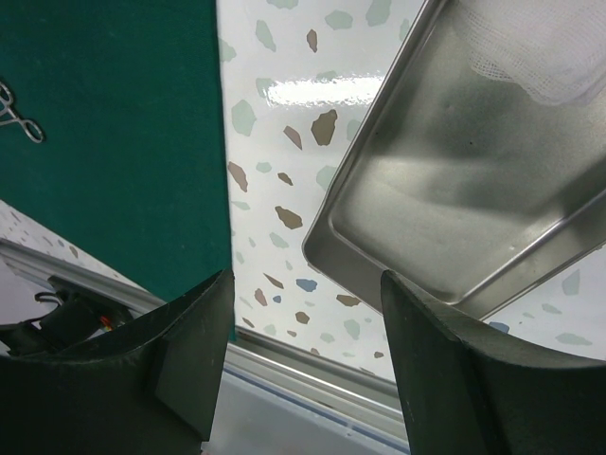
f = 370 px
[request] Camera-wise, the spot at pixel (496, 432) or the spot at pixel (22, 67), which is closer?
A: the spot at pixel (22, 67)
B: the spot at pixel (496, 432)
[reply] B: the spot at pixel (496, 432)
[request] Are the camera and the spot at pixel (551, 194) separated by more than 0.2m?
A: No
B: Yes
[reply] A: No
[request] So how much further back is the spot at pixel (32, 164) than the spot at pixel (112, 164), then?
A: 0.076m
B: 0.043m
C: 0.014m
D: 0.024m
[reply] A: 0.076m
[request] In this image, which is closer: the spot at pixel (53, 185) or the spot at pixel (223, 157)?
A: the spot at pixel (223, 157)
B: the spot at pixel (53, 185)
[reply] A: the spot at pixel (223, 157)
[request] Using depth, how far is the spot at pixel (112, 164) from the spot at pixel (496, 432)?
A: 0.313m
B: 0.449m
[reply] A: 0.313m
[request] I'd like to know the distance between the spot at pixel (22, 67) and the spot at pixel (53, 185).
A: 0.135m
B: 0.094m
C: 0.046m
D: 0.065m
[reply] A: 0.135m
